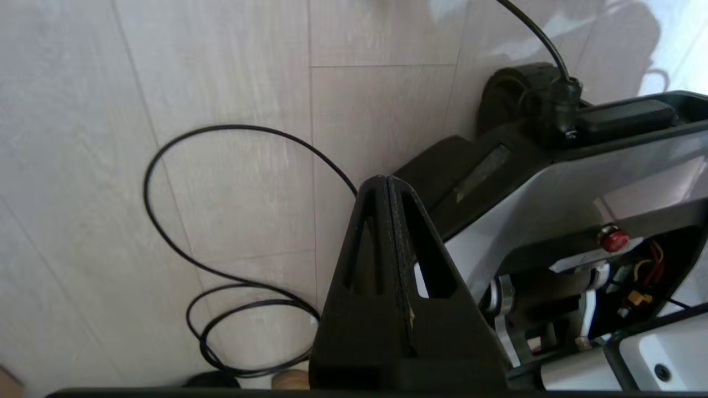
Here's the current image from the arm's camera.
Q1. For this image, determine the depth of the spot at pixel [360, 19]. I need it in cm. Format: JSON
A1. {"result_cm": 43.4}

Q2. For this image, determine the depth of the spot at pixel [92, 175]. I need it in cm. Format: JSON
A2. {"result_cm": 47.5}

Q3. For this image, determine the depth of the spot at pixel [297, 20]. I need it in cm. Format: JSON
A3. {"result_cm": 41.9}

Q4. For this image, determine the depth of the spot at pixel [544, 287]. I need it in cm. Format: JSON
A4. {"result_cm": 49.9}

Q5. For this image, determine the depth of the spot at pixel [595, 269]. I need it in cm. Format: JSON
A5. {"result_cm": 50.1}

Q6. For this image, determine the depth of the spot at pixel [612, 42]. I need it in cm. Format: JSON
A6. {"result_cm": 53.8}

